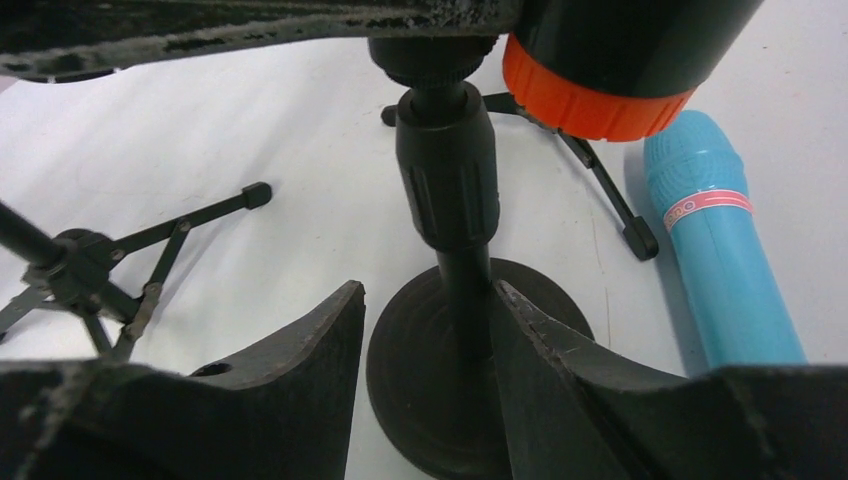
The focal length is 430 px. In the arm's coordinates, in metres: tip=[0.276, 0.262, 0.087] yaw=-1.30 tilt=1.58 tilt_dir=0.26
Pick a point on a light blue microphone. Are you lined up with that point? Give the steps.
Light blue microphone: pixel (693, 162)
Going straight down, the gripper lands at: (455, 367)
Error right in the image ≈ 0.128 m
Error up in the image ≈ 0.085 m
Image right, in the arm's axes = (cos(yaw), sin(yaw)) = (cos(-1.30), sin(-1.30)) = (0.267, -0.964)
Image up, in the arm's axes = (-sin(yaw), cos(yaw)) = (0.964, 0.267)
Move = error right · image right + error up · image up = 0.128 · (0.267, -0.964) + 0.085 · (0.964, 0.267) = (0.116, -0.101) m
New position = tip + move = (0.276, 0.262) + (0.116, -0.101) = (0.392, 0.161) m
Length of the move = √(0.116² + (-0.101)²) = 0.154 m
Lined up (within 0.02 m)? 0.154 ≥ 0.02, so no
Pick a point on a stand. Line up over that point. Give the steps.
Stand: pixel (72, 259)
Going straight down, the gripper lands at: (455, 367)
Error right in the image ≈ -0.171 m
Error up in the image ≈ 0.041 m
Image right, in the arm's axes = (cos(yaw), sin(yaw)) = (cos(-1.30), sin(-1.30)) = (0.267, -0.964)
Image up, in the arm's axes = (-sin(yaw), cos(yaw)) = (0.964, 0.267)
Move = error right · image right + error up · image up = -0.171 · (0.267, -0.964) + 0.041 · (0.964, 0.267) = (-0.006, 0.176) m
New position = tip + move = (0.276, 0.262) + (-0.006, 0.176) = (0.270, 0.438) m
Length of the move = √((-0.006)² + 0.176²) = 0.176 m
Lined up already (within 0.02 m)? 0.176 ≥ 0.02, so no
